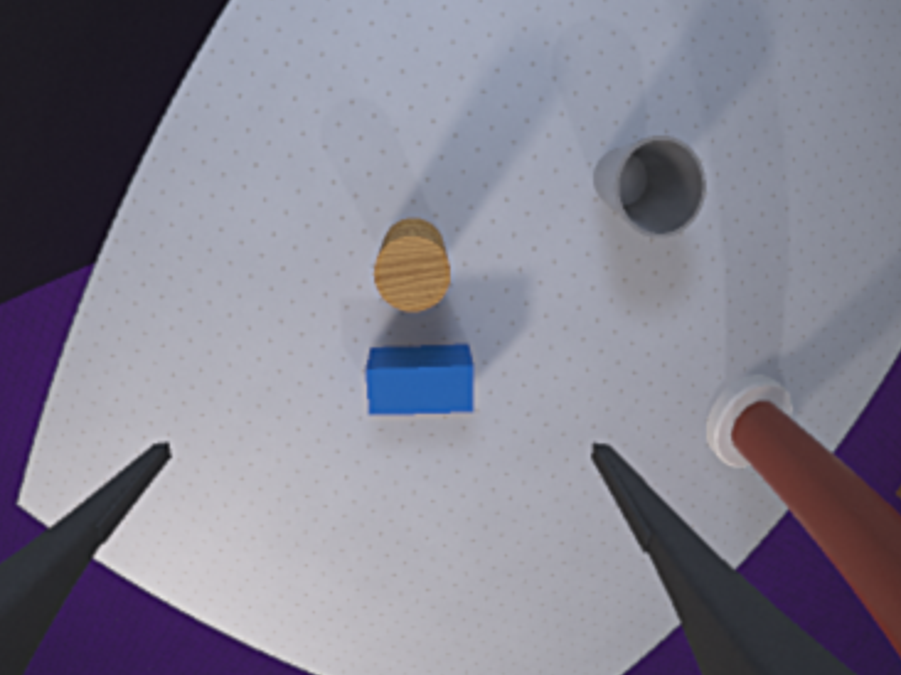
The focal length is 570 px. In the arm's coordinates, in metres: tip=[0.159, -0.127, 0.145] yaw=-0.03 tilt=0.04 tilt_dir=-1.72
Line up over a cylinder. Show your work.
Cylinder: pixel (412, 264)
Where the gripper would land: (402, 256)
Offset right in the image ≈ 0.006 m
Offset up in the image ≈ -0.005 m
Image right, in the arm's axes = (cos(yaw), sin(yaw)) = (cos(-0.03), sin(-0.03)) = (1.000, -0.030)
Image up, in the arm's axes = (-sin(yaw), cos(yaw)) = (0.030, 1.000)
Move = offset right × image right + offset up × image up = 0.006 × (1.000, -0.030) + (-0.005) × (0.030, 1.000) = (0.006, -0.005) m
New position = tip + move = (0.159, -0.127) + (0.006, -0.005) = (0.165, -0.132) m
Distance to move = √(0.006² + (-0.005)²) = 0.008 m
Lined up to begin with (within 0.02 m)? 0.008 < 0.02, so yes
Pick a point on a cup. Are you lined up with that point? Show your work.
Cup: pixel (653, 185)
Where the gripper would land: (402, 256)
Offset right in the image ≈ 0.192 m
Offset up in the image ≈ 0.039 m
Image right, in the arm's axes = (cos(yaw), sin(yaw)) = (cos(-0.03), sin(-0.03)) = (1.000, -0.030)
Image up, in the arm's axes = (-sin(yaw), cos(yaw)) = (0.030, 1.000)
Move = offset right × image right + offset up × image up = 0.192 × (1.000, -0.030) + 0.039 × (0.030, 1.000) = (0.193, 0.033) m
New position = tip + move = (0.159, -0.127) + (0.193, 0.033) = (0.352, -0.094) m
Distance to move = √(0.193² + 0.033²) = 0.196 m
Lined up (within 0.02 m)? 0.196 ≥ 0.02, so no
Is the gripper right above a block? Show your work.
Block: pixel (419, 380)
Where the gripper would land: (402, 256)
Offset right in the image ≈ 0.010 m
Offset up in the image ≈ -0.100 m
Image right, in the arm's axes = (cos(yaw), sin(yaw)) = (cos(-0.03), sin(-0.03)) = (1.000, -0.030)
Image up, in the arm's axes = (-sin(yaw), cos(yaw)) = (0.030, 1.000)
Move = offset right × image right + offset up × image up = 0.010 × (1.000, -0.030) + (-0.100) × (0.030, 1.000) = (0.007, -0.100) m
New position = tip + move = (0.159, -0.127) + (0.007, -0.100) = (0.166, -0.227) m
Distance to move = √(0.007² + (-0.100)²) = 0.100 m
Lined up (within 0.02 m)? 0.100 ≥ 0.02, so no
